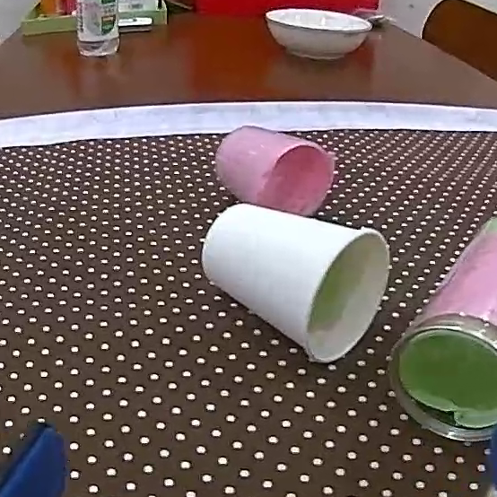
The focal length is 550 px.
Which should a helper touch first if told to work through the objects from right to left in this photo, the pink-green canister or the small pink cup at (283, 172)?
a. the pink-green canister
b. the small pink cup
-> a
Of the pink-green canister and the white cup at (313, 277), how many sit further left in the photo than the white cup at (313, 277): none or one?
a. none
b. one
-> a
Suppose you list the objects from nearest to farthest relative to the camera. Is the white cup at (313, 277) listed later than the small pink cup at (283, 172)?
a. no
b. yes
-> a
